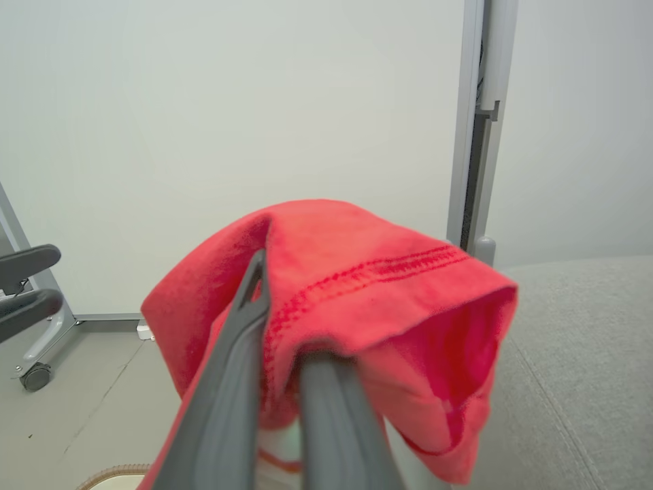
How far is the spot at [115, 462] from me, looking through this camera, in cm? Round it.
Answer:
Roughly 56 cm from the viewpoint.
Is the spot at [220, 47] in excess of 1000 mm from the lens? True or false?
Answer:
False
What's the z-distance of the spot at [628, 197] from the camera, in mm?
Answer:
Around 676 mm.
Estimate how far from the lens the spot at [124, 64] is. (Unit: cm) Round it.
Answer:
It's about 55 cm away.
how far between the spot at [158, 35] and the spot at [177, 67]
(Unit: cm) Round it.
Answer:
Around 6 cm, point to point.
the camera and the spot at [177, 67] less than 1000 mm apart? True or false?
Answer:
True
